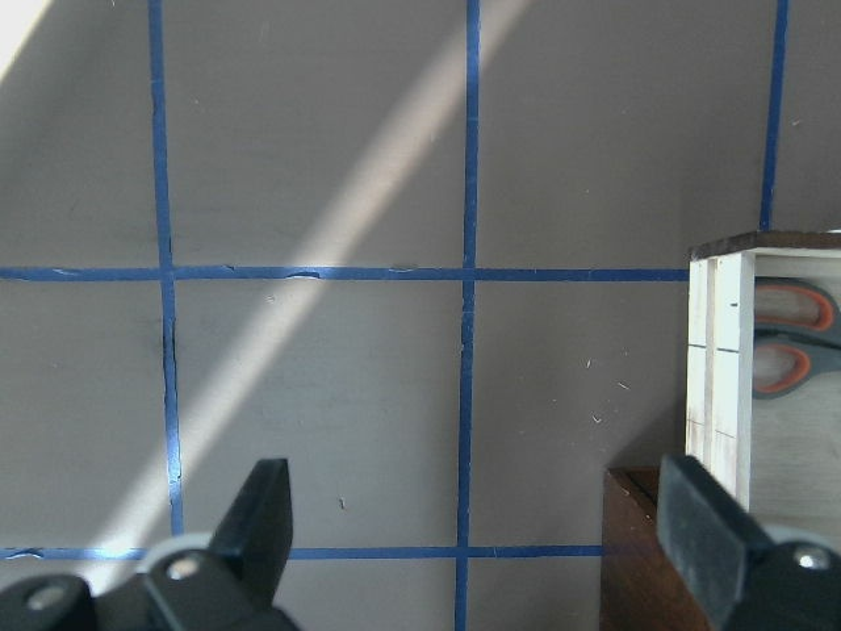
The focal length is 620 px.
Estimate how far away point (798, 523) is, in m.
0.392
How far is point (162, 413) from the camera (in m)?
0.494
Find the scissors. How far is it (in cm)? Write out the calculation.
Pixel: (795, 316)
Opposite edges: (796, 280), (796, 387)
Apparent span = 387 - 280 = 107 px
Physical span: about 6.8 cm
Depth = focal length * physical span / apparent span = 620 * 6.8 / 107 = 39.4 cm
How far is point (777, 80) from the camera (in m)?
0.478
